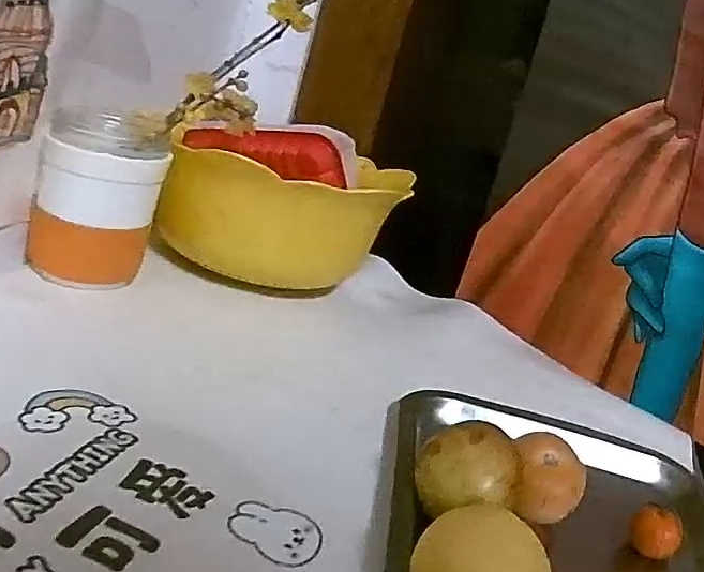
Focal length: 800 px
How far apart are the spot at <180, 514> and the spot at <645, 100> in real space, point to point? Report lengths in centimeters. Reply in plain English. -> The segment joining the spot at <180, 514> and the spot at <645, 100> has a length of 73.1cm.
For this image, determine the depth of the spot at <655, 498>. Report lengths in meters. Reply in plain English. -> The spot at <655, 498> appears at a camera distance of 0.454m.
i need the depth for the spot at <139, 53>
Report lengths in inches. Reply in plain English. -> The spot at <139, 53> has a depth from the camera of 22.1in.
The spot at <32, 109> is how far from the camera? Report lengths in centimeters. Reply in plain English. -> In camera coordinates, the spot at <32, 109> has a depth of 46.1cm.
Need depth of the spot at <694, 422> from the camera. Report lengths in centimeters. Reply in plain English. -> The spot at <694, 422> has a depth from the camera of 89.0cm.
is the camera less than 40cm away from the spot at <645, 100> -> no
